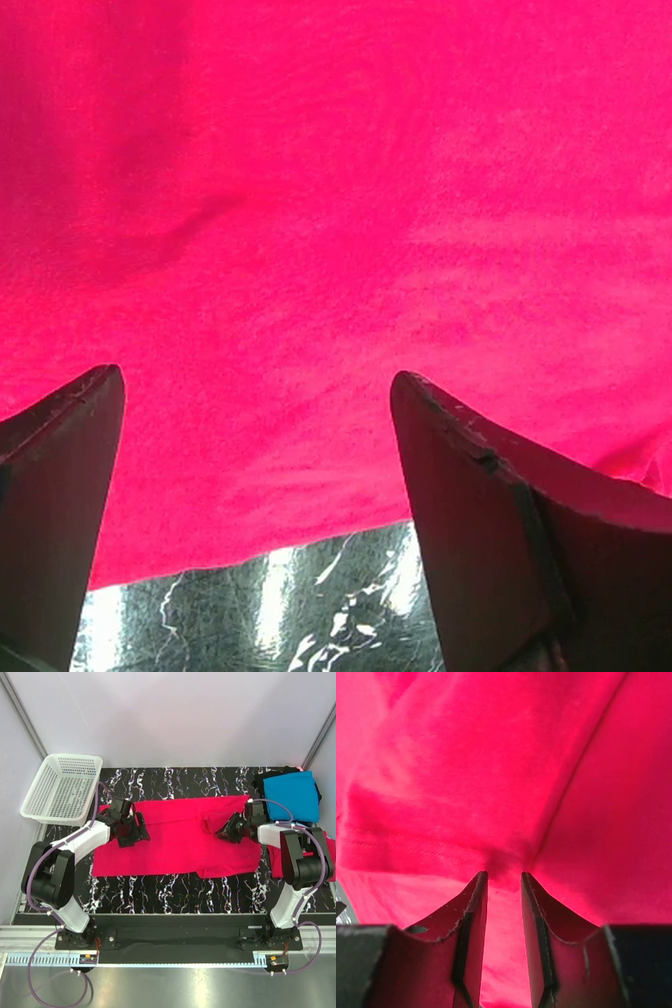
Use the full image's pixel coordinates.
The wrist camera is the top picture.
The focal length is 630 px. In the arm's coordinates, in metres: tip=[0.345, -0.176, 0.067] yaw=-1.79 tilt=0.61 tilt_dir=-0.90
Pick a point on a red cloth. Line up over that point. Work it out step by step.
Red cloth: pixel (263, 155)
Going straight down, the gripper lands at: (191, 307)
Offset right in the image ≈ 0.023 m
Offset up in the image ≈ 0.045 m
Image right, in the arm's axes = (cos(yaw), sin(yaw)) = (cos(-1.79), sin(-1.79)) = (-0.217, -0.976)
Image up, in the arm's axes = (-sin(yaw), cos(yaw)) = (0.976, -0.217)
Move = offset right × image right + offset up × image up = 0.023 × (-0.217, -0.976) + 0.045 × (0.976, -0.217) = (0.039, -0.032) m
Target = tip + move = (0.345, -0.176) + (0.039, -0.032) = (0.384, -0.208) m
Distance to move = √(0.039² + (-0.032)²) = 0.050 m
Lined up before moving (within 0.02 m)? 0.050 ≥ 0.02, so no
